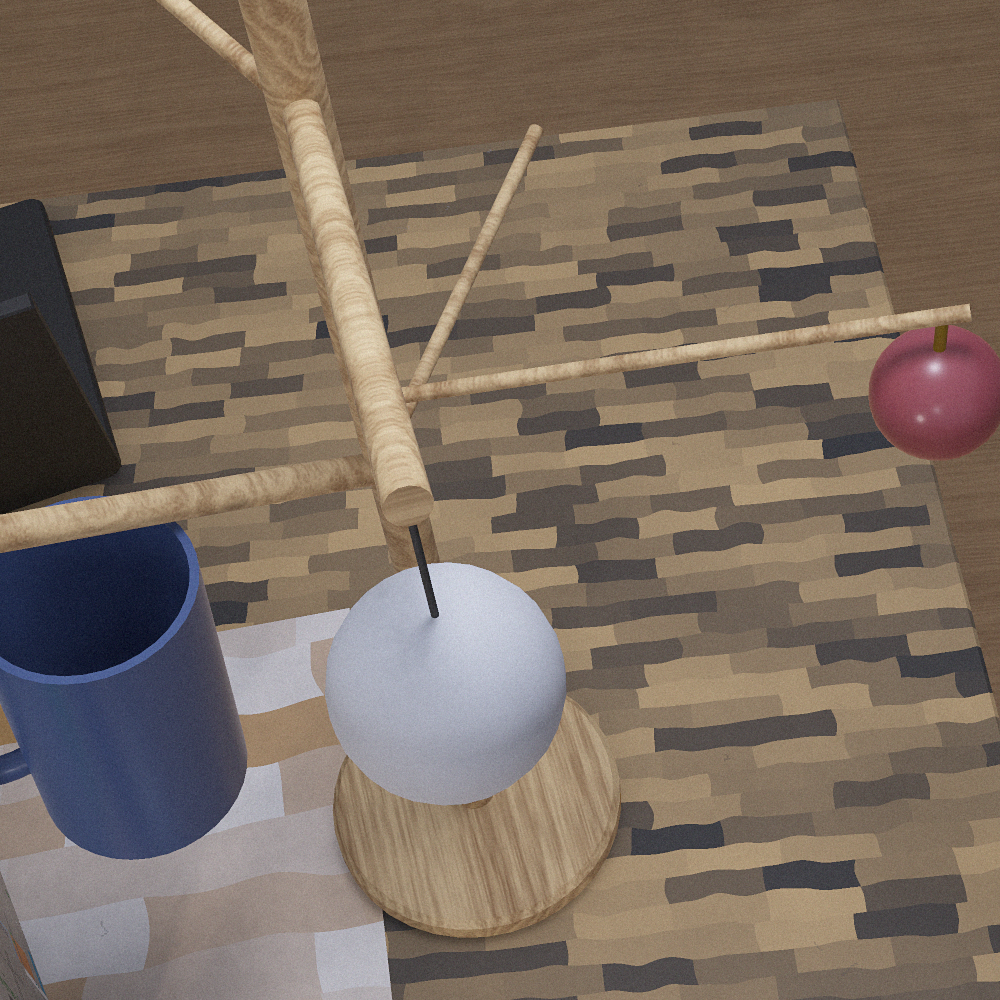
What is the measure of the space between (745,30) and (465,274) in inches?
61.23

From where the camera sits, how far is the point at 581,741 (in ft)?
2.695

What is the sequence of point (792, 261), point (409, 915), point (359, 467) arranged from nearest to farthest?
point (359, 467)
point (409, 915)
point (792, 261)

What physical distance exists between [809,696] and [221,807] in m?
0.308

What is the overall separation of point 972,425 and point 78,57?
1850 millimetres

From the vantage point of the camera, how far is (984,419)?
565 millimetres

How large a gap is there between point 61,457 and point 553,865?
12.88 inches

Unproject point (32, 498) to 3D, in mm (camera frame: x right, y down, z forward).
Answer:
(-241, -1, 956)

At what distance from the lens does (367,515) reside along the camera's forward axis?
3.057ft

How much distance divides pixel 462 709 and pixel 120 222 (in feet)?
2.431

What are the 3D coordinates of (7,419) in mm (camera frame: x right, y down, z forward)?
(-228, -37, 858)

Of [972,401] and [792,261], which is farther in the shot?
[792,261]

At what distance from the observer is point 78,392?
859 millimetres

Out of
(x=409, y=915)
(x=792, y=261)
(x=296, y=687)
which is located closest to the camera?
(x=409, y=915)

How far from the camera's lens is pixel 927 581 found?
0.870 metres

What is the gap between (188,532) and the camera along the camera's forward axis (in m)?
0.938

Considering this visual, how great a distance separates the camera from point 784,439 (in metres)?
0.931

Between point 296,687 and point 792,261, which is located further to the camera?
point 792,261

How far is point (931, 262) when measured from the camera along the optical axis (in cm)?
186.0

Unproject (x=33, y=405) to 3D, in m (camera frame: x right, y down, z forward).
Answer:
(-0.215, -0.044, 0.854)

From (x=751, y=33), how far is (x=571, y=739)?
145.6 centimetres

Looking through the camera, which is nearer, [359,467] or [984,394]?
[984,394]

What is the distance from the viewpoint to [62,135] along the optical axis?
7.006 feet
